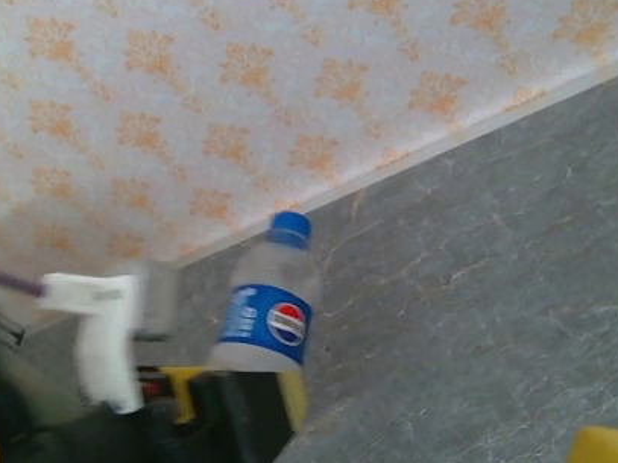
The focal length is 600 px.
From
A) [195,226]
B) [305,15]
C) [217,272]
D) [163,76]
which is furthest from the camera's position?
[195,226]

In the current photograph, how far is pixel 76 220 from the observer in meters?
0.726

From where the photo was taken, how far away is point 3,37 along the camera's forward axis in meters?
0.553

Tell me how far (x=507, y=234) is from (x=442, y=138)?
0.161 meters

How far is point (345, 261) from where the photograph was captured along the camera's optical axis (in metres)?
0.569

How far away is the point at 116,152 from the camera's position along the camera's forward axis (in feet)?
2.136

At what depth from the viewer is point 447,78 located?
58.1cm

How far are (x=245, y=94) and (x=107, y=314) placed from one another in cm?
35.1

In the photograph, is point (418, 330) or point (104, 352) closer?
point (104, 352)

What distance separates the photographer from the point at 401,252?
1.760 feet

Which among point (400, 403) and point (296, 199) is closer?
point (400, 403)

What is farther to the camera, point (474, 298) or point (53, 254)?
point (53, 254)

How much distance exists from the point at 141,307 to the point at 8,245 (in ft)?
1.823

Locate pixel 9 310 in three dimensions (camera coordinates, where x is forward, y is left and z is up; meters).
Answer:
(0.852, 0.442, -0.117)

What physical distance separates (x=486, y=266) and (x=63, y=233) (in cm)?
52.7

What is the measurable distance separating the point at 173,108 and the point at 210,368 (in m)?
0.337

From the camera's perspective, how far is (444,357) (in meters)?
0.448

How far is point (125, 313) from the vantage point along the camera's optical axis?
0.295 metres

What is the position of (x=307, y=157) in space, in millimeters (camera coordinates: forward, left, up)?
(650, 2, 81)

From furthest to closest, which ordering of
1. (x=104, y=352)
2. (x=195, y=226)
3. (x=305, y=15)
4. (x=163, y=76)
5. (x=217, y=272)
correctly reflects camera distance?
(x=195, y=226)
(x=217, y=272)
(x=163, y=76)
(x=305, y=15)
(x=104, y=352)

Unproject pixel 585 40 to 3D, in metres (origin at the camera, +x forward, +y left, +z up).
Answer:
(0.549, -0.251, 0.174)

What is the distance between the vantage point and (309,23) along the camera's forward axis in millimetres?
543

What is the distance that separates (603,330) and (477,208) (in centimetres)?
15.7
